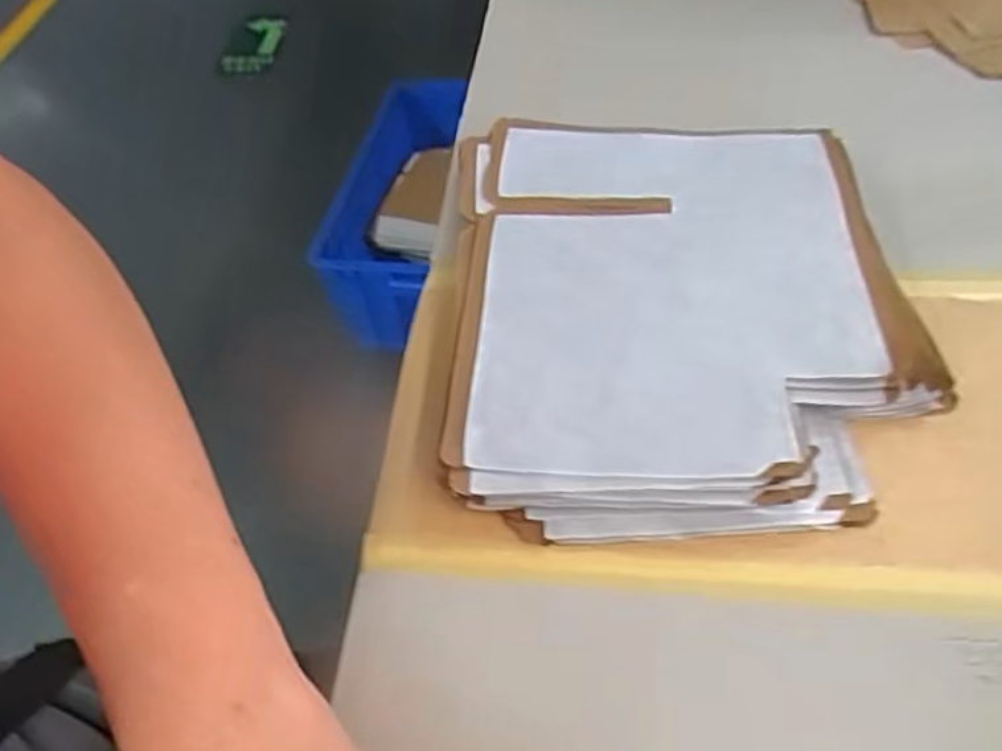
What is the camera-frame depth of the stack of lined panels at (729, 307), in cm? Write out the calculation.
Edge pixels: (449, 385), (955, 382)
True size parallel to the image plane: about 24.9 cm
Size in the image = sqrt((955 - 449)^2 + (385 - 382)^2) = 506 px
Focal length: about 860 px
Distance = focal length * true size / size in the image = 860 * 24.9 / 506 = 42.3 cm
